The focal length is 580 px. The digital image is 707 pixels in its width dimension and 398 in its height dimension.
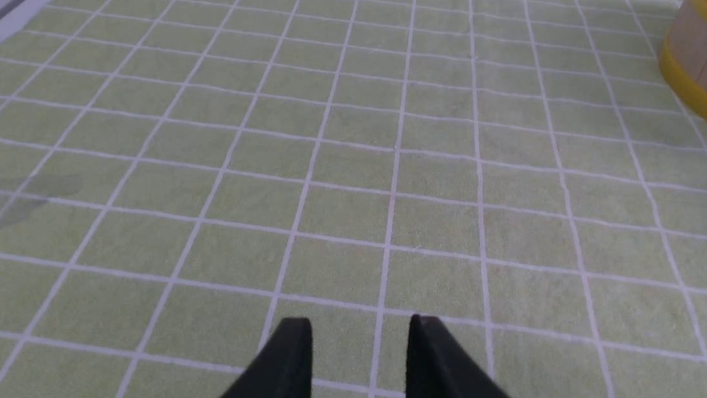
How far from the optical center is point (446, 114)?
1.221 ft

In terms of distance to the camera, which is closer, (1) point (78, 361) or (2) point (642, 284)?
(1) point (78, 361)

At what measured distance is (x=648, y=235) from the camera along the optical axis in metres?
0.308

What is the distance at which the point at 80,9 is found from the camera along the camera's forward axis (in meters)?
0.432

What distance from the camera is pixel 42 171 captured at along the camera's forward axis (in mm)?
301

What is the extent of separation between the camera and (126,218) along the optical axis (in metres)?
0.283

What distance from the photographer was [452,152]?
34.5 centimetres

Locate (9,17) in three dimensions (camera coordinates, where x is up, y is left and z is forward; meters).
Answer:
(0.129, 0.244, 0.409)

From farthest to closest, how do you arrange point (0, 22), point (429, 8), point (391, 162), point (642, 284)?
point (429, 8) → point (0, 22) → point (391, 162) → point (642, 284)

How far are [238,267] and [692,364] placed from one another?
20.2 cm

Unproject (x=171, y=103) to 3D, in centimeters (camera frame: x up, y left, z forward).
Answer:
(5.9, 11.2, 35.6)

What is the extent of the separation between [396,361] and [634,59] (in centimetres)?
33.3

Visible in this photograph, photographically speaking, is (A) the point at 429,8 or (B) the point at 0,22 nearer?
(B) the point at 0,22

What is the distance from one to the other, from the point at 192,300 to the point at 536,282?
0.159m

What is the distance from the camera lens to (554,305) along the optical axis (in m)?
0.267

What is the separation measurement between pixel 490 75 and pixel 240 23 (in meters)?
0.188

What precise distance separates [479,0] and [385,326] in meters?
0.352

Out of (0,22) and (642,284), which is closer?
(642,284)

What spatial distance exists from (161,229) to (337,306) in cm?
9.5

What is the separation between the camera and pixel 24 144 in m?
0.316

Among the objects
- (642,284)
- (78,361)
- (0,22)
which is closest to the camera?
(78,361)

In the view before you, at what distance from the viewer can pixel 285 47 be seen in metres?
0.417

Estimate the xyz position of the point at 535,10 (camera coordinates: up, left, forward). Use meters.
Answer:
(0.159, -0.153, 0.498)
